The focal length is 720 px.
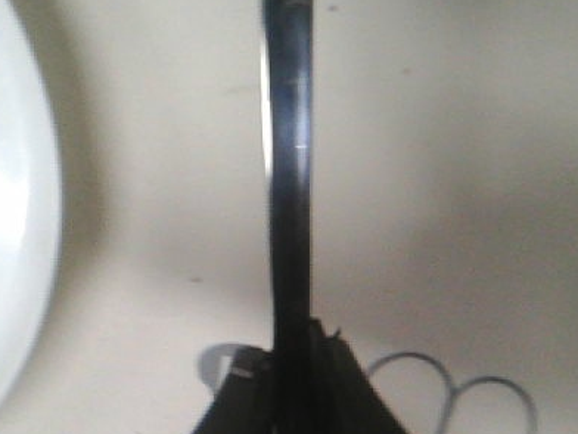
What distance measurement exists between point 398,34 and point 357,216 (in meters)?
0.047

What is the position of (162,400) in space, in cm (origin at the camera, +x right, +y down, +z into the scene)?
(-3.4, 4.9, 19.6)

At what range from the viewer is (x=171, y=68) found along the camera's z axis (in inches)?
7.19

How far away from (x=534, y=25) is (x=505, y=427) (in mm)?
103

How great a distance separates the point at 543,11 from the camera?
0.585ft

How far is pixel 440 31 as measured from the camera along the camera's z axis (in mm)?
180

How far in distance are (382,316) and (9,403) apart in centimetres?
10.2

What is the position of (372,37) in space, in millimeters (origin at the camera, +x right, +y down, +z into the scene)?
(21, -45, 180)

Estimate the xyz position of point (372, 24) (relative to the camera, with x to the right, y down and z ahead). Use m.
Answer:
(0.021, -0.048, 0.180)

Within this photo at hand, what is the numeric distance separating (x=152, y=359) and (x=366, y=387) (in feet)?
0.354

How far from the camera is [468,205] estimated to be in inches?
7.31

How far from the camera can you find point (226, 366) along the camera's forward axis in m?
0.193

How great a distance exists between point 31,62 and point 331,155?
0.078 metres

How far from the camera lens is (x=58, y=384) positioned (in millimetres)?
196

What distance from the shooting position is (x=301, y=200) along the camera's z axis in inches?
4.37

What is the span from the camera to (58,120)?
0.185 m

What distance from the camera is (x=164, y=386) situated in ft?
0.640
